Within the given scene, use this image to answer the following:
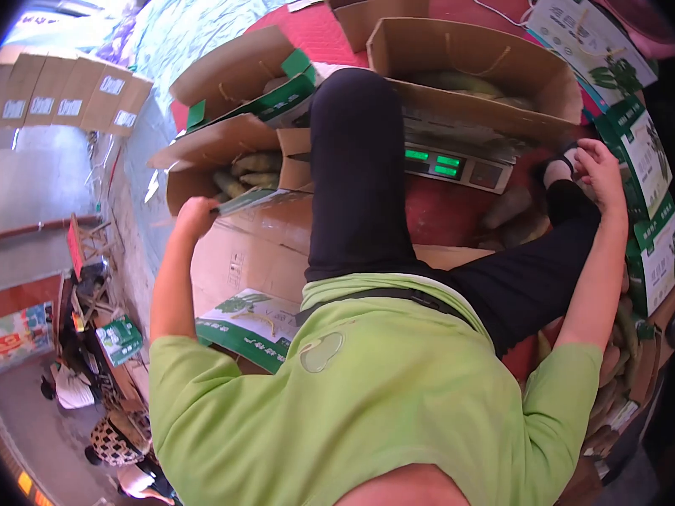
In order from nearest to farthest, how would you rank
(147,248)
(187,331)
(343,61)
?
(187,331)
(343,61)
(147,248)

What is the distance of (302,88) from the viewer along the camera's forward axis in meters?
0.413

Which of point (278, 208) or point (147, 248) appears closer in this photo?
point (278, 208)

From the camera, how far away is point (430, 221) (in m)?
0.693

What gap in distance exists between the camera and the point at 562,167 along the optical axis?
420 millimetres

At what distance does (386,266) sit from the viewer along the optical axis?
1.294 feet

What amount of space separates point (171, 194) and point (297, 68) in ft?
1.512

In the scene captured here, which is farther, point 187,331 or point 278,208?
point 278,208

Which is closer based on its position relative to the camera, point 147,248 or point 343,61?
point 343,61

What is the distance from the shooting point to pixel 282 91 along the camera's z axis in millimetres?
392

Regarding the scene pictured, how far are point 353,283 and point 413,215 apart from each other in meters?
0.417

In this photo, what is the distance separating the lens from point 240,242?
84.3cm

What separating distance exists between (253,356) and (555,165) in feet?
2.751

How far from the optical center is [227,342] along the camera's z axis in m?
0.504

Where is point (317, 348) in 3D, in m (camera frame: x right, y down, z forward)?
(-0.020, 0.095, 0.245)

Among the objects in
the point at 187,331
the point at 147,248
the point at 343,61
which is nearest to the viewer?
the point at 187,331

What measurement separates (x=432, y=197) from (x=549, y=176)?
13.25 inches

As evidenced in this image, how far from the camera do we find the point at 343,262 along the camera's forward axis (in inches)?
15.30

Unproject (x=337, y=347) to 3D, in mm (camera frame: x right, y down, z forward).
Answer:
(0, 93, 242)

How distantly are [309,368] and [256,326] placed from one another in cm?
41.5

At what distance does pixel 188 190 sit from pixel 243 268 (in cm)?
33.7

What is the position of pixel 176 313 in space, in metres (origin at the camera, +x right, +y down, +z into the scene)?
(-0.226, 0.085, 0.305)

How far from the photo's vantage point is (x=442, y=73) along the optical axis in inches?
16.89
